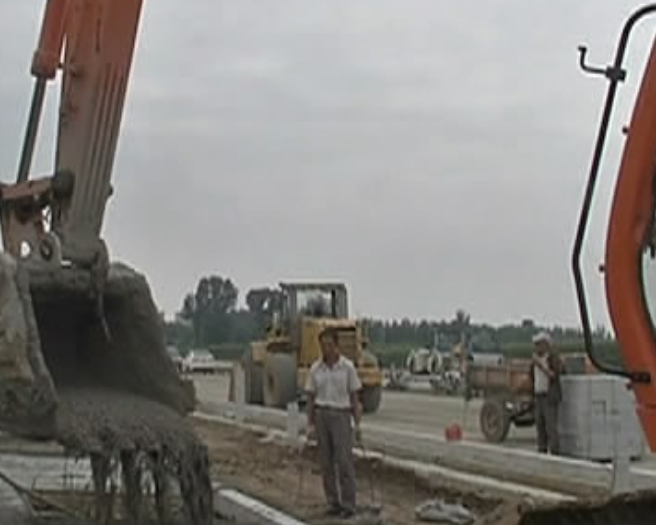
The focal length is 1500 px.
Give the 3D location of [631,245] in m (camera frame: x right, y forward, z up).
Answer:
(1.14, 5.77, 0.07)

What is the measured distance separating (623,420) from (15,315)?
10.0 meters

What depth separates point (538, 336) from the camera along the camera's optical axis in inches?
769

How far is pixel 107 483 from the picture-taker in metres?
8.90

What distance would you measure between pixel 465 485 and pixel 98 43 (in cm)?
702

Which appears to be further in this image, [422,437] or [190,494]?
[422,437]

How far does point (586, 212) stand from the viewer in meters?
5.85

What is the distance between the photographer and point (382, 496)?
14.5 meters

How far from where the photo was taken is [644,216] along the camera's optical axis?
5788mm

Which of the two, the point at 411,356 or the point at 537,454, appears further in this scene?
the point at 411,356

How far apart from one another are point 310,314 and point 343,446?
18.1 m

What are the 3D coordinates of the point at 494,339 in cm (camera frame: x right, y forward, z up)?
(595, 5465, -275)

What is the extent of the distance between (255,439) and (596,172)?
16.6 metres

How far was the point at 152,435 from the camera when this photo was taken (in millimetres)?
8729

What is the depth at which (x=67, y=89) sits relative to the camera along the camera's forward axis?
931 cm

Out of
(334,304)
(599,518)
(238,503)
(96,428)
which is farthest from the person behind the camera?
(334,304)

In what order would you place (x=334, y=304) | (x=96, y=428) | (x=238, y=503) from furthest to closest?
1. (x=334, y=304)
2. (x=238, y=503)
3. (x=96, y=428)

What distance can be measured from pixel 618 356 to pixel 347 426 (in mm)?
6618

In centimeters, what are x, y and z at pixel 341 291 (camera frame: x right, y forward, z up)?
(28, 3094, -60)

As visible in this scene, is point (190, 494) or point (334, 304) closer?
point (190, 494)

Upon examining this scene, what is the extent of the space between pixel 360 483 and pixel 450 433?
4.02 meters

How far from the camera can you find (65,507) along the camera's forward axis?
33.5 feet

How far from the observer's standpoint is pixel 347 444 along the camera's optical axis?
12.3 metres
